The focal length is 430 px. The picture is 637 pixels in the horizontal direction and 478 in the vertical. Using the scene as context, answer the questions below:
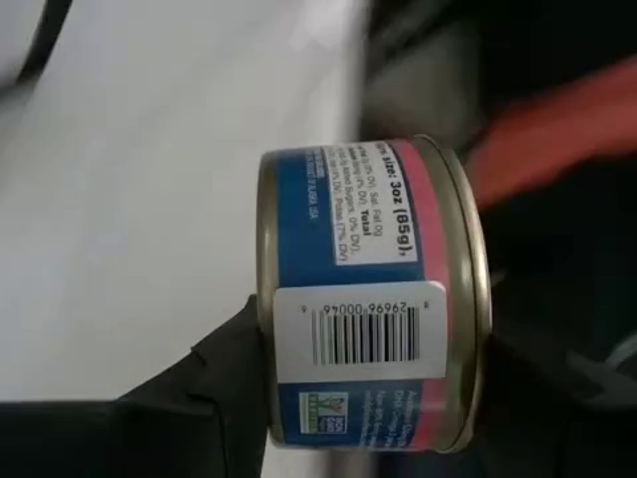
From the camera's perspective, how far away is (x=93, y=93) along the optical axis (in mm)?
284

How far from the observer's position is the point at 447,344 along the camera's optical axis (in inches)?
3.22

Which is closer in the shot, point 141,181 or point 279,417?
point 279,417

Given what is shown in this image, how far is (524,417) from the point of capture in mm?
68

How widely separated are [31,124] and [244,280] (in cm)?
17.2

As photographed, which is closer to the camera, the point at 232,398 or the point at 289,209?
the point at 232,398

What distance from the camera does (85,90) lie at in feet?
0.921

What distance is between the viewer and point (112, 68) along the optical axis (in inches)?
11.57

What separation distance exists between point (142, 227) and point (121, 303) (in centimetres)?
5.2

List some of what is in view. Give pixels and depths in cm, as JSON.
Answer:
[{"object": "single tin", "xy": [370, 295], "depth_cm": 8.2}]

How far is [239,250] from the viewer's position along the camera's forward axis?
0.338 m

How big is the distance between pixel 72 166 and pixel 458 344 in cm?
26.8

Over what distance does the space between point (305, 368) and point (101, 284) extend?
228mm

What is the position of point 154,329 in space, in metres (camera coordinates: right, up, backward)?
(-0.109, -0.060, -0.284)

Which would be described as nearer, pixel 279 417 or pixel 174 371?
pixel 174 371

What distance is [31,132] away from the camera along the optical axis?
257 mm

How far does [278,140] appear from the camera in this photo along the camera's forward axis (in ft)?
1.246

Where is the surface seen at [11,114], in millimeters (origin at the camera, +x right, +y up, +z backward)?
(-180, 73, -251)
